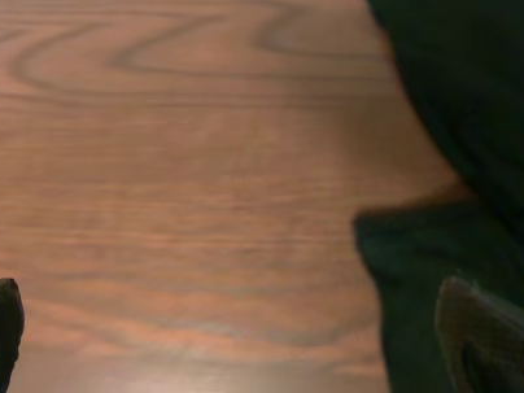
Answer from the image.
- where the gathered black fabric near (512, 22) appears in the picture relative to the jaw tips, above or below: Above
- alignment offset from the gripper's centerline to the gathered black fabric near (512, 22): Right 22 cm, up 3 cm
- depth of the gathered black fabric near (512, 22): 33 cm
